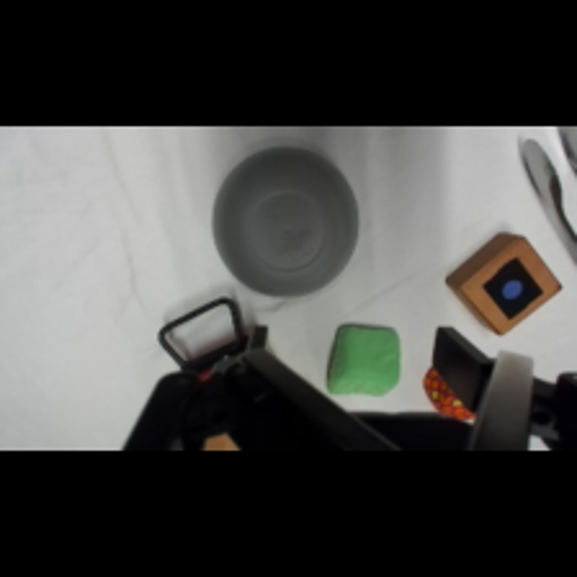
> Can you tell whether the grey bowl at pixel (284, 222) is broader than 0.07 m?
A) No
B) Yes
B
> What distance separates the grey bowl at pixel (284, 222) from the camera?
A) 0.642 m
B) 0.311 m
B
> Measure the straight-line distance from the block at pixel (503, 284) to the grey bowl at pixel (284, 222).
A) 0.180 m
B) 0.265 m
B
